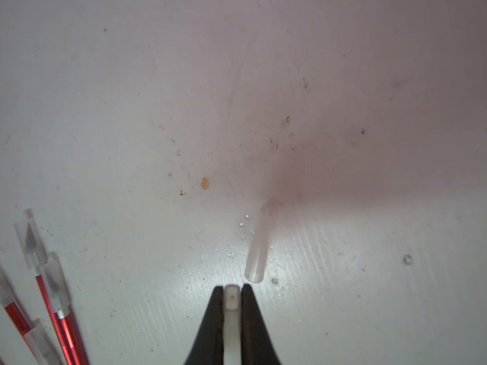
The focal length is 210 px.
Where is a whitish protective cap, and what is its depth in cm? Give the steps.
Pixel: (35, 254)
Opposite edges: (23, 220), (38, 266)
Apparent size = √((38 − 23)² + (266 − 220)²) = 48 px
Physical size ≈ 4.1 cm
Depth = focal length × physical size ÷ apparent size = 210 × 4.1 ÷ 48 = 17.9 cm
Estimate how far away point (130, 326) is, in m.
0.182
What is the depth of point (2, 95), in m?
0.179
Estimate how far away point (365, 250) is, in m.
0.126
